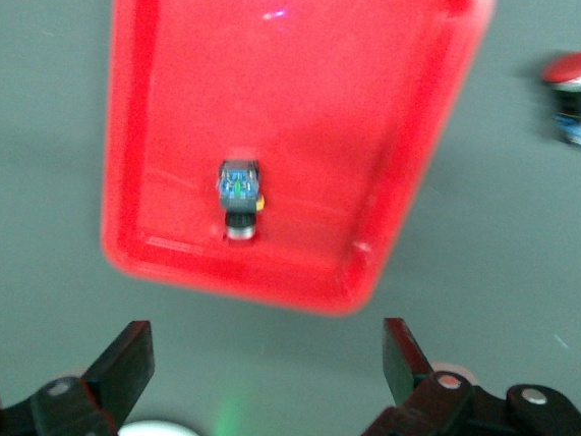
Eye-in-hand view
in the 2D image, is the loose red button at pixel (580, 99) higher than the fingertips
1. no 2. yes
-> 2
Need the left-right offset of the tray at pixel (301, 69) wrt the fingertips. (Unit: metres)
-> right 0.016 m
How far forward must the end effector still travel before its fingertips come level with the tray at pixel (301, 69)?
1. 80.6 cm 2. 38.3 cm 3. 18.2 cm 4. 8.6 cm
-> 3
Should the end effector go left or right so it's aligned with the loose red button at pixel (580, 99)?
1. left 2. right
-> 2
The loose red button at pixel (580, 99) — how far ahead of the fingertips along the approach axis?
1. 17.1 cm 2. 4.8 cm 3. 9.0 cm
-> 1
